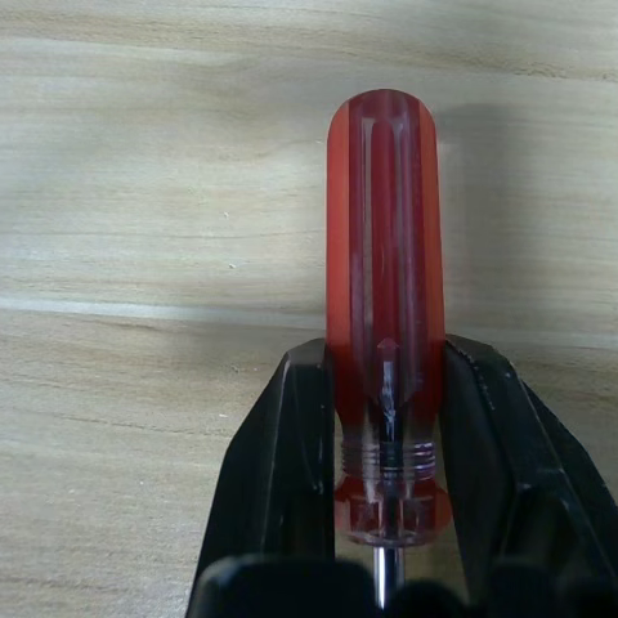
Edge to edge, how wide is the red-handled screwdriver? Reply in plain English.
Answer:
Width-wise, the red-handled screwdriver comes in at 2 cm.
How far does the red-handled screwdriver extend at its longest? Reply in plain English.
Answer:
Taking its longest dimension, the red-handled screwdriver measures about 9 cm.
